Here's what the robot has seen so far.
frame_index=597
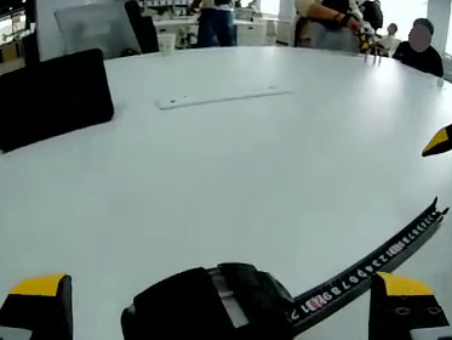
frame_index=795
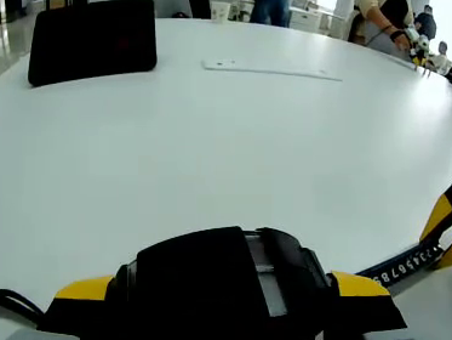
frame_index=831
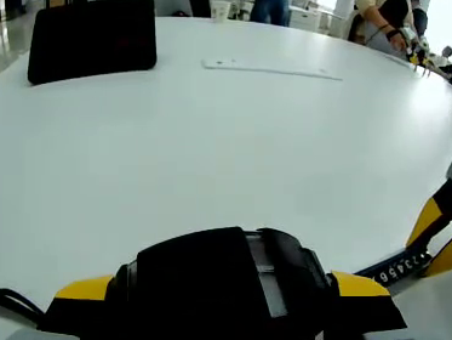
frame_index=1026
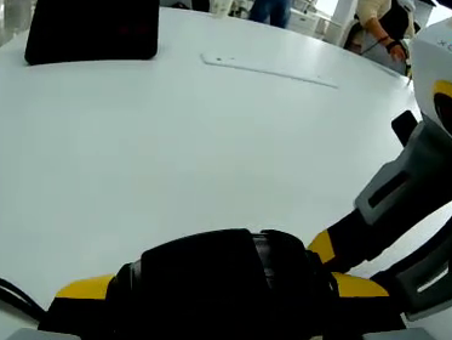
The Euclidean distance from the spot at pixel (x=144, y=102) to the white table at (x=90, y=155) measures 108mm.
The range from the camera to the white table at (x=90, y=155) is 204mm.
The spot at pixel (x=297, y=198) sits 233mm from the camera.
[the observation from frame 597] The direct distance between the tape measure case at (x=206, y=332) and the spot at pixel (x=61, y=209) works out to 233mm.
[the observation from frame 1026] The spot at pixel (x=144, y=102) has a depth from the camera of 285mm.
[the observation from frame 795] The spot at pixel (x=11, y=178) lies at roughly 182mm from the camera.
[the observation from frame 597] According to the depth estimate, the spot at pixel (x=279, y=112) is 467mm from the camera.
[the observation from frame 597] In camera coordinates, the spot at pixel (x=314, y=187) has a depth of 290mm.
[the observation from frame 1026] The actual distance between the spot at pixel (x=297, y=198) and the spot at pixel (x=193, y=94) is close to 193mm.
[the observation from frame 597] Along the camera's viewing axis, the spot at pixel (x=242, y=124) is 416mm out.
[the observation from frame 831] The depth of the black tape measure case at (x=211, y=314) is 63mm.
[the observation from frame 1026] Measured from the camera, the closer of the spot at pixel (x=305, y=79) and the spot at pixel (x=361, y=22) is the spot at pixel (x=305, y=79).
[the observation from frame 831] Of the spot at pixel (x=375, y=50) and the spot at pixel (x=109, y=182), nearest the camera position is the spot at pixel (x=109, y=182).
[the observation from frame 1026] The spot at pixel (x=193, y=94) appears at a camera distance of 328mm.
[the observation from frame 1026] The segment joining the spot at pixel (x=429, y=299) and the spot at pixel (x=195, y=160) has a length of 209mm.
